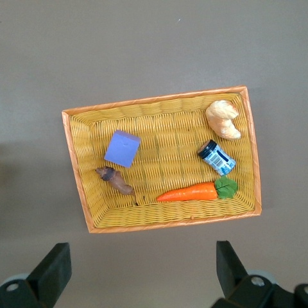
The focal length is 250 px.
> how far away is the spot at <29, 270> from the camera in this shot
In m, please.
Around 0.653 metres
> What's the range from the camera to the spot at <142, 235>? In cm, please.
Around 62.5 centimetres
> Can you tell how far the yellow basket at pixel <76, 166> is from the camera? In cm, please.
Around 53.7 centimetres
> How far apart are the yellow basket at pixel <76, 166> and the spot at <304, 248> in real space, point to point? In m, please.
Around 0.587 metres
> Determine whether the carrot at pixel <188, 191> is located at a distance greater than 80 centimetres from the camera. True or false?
False
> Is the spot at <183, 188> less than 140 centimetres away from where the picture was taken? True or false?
True
